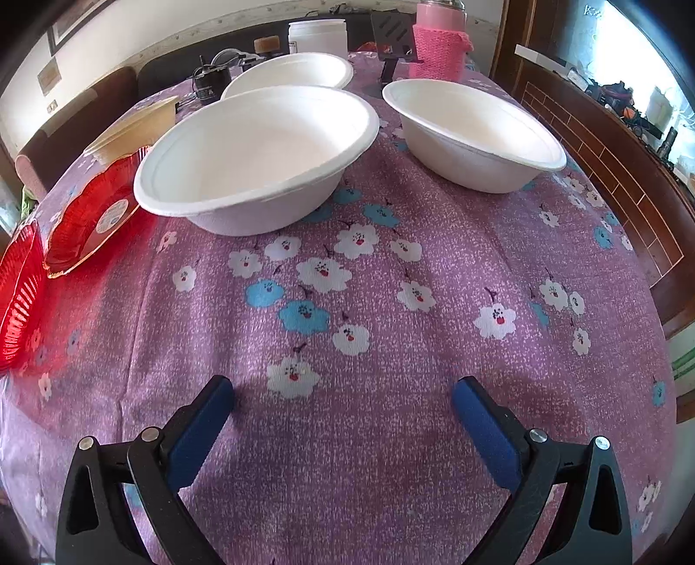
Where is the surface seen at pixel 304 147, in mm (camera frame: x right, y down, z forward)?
(-29, -114, 175)

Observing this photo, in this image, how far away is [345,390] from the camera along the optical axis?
4.44 inches

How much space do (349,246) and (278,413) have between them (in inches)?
3.77

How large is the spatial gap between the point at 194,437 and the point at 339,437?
0.194 ft

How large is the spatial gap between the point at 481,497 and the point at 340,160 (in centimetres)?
16.8

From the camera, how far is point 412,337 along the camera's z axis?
0.405 feet

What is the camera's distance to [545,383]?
108 millimetres

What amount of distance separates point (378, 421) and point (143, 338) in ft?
0.443

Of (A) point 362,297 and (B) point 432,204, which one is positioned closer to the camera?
(A) point 362,297

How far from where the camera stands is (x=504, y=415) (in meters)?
0.073

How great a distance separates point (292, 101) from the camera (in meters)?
0.164

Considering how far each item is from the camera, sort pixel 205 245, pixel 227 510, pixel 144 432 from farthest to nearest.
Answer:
pixel 205 245 > pixel 227 510 > pixel 144 432

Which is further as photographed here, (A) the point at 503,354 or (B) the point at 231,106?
(B) the point at 231,106

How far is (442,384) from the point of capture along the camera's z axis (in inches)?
4.44

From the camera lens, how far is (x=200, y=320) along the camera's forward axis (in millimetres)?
128

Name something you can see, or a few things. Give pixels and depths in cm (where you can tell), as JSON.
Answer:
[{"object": "black stand", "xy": [391, 31]}, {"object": "scalloped plate", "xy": [87, 217]}, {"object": "white jar", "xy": [316, 37]}, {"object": "pink sleeved bottle", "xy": [439, 44]}, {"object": "purple floral cloth", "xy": [391, 304], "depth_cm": 13.1}, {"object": "wedding plate", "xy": [17, 296]}]

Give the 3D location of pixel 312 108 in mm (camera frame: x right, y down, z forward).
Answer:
(-24, -145, 163)

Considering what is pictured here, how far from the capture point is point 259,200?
0.327 ft
